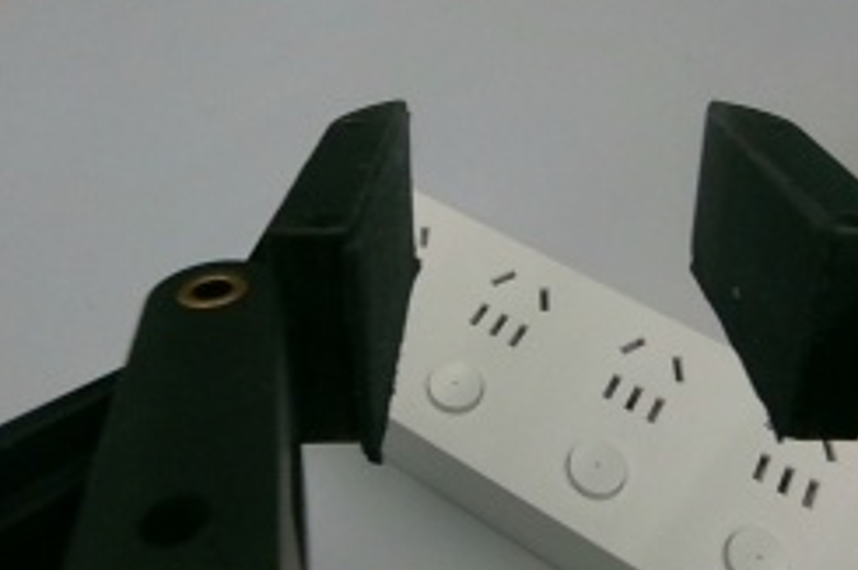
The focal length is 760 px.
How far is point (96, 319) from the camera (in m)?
0.248
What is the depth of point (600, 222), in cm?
27.9
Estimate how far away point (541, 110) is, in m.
0.316
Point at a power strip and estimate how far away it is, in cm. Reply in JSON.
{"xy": [579, 417], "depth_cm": 20.0}
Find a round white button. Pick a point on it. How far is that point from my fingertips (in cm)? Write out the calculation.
Where the fingertips would meet: pixel (538, 166), depth: about 10.8 cm
Round white button: pixel (758, 568), depth: about 17.6 cm
Ahead = object depth - fingertip depth = 17.6 - 10.8 = 6.8 cm
Right of the fingertips: about 5.4 cm
Down from the fingertips: about 9.1 cm
Distance = sqrt(ahead^2 + right^2 + down^2) = sqrt(6.8^2 + 5.4^2 + 9.1^2) = 12.6 cm
